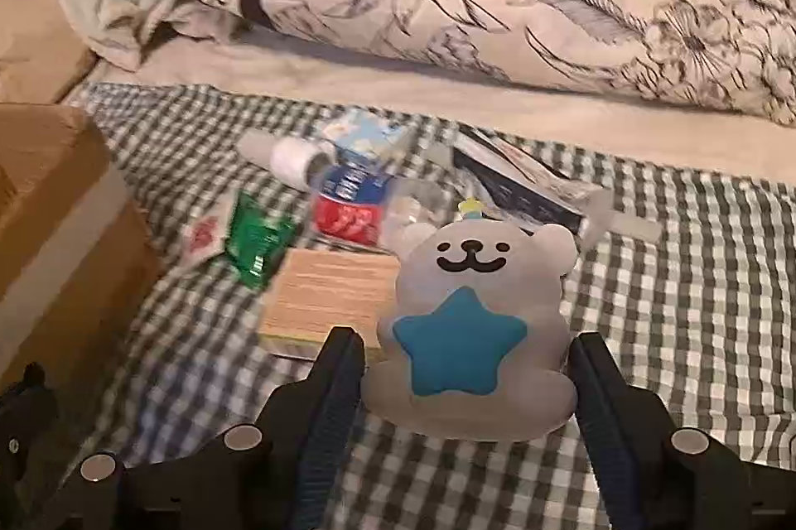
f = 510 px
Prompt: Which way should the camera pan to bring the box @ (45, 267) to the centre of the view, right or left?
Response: left

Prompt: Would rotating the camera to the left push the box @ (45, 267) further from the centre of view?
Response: no

